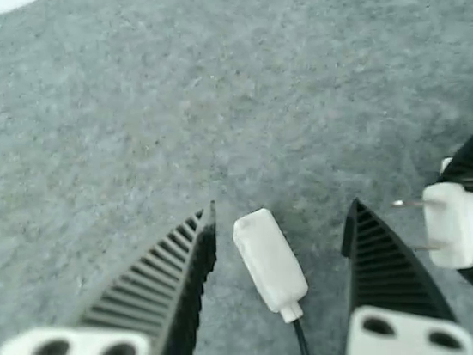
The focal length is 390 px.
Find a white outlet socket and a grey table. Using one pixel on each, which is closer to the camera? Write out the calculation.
White outlet socket: pixel (268, 266), depth ≈ 19.4 cm
Grey table: pixel (247, 72), depth ≈ 28.6 cm
Comparison: 19.4 < 28.6
Closer: white outlet socket
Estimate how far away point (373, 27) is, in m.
0.277
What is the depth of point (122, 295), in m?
0.085
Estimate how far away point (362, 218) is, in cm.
12.1
